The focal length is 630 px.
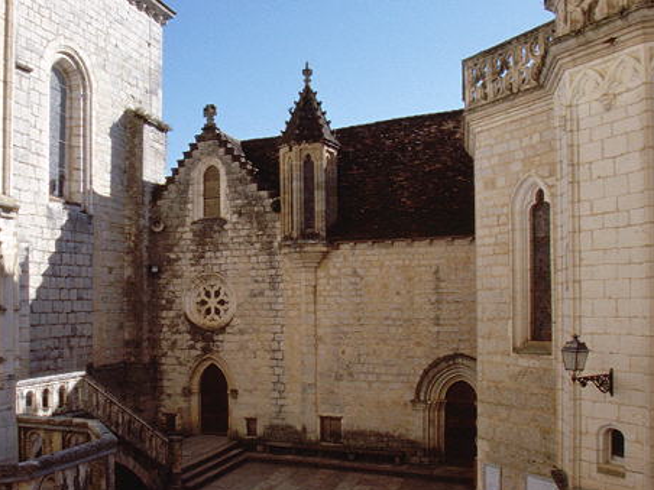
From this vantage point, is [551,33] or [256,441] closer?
[551,33]

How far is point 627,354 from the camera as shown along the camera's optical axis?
880cm

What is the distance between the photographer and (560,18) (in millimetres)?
10208

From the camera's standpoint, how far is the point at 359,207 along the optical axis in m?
18.5

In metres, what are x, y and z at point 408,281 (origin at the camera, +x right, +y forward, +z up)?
(2.07, 17.11, -1.00)

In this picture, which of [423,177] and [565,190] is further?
[423,177]

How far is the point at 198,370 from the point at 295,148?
7.15 m

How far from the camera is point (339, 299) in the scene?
17.6m

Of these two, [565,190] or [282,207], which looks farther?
[282,207]

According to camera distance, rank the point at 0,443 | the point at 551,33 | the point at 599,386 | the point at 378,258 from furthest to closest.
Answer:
the point at 378,258, the point at 551,33, the point at 599,386, the point at 0,443

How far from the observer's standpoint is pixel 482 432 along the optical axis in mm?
12434

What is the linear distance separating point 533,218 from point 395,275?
5.53 metres

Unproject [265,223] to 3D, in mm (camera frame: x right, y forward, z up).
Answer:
(-1845, 18420, 608)

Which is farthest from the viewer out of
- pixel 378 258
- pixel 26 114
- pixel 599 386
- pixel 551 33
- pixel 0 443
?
pixel 378 258

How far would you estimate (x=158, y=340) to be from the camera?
18.7m

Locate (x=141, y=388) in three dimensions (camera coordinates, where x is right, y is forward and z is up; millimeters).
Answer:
(-5553, 17901, -4276)

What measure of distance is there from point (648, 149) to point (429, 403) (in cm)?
966

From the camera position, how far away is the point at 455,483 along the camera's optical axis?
16.0 m

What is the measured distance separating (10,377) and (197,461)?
10468mm

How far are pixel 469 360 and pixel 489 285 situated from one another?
462 cm

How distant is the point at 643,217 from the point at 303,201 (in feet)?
33.9

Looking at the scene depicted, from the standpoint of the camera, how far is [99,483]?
602 centimetres

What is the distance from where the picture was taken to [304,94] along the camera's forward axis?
1857cm
